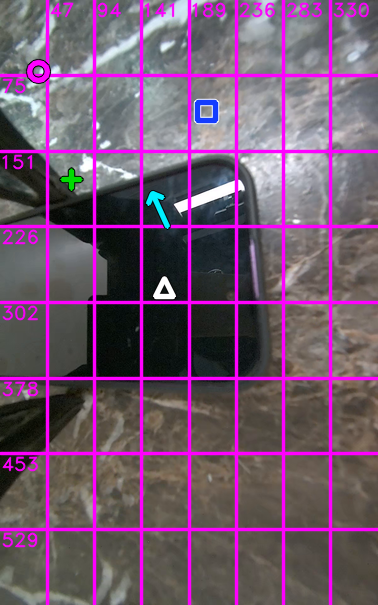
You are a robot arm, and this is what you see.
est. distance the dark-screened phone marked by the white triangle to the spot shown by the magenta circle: 4.7 inches
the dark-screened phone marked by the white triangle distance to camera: 3.2 inches
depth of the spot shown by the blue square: 3.0 inches
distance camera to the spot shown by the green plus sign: 3.7 inches
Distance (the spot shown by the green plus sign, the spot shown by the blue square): 2.4 inches
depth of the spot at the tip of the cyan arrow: 3.2 inches
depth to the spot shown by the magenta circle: 3.9 inches
